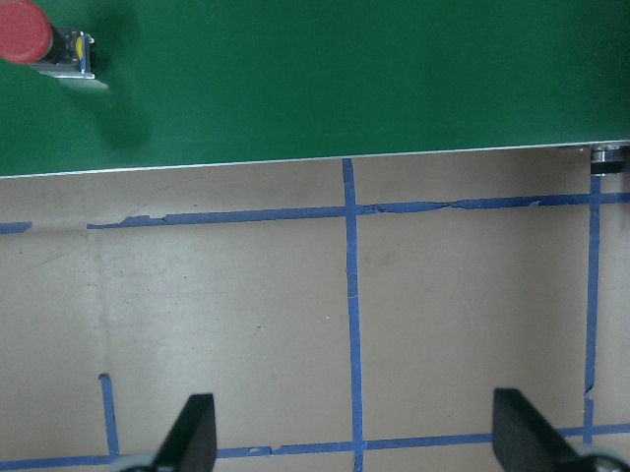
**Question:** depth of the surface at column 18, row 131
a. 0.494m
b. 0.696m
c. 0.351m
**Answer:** c. 0.351m

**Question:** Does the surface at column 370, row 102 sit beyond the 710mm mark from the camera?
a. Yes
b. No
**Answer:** b. No

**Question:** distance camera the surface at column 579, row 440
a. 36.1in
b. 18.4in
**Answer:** b. 18.4in

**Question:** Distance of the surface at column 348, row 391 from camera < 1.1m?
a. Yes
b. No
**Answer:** a. Yes

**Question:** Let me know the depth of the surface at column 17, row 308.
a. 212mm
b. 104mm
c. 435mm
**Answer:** c. 435mm

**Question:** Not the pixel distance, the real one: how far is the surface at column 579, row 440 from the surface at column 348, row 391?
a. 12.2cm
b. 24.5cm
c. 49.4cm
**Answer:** b. 24.5cm

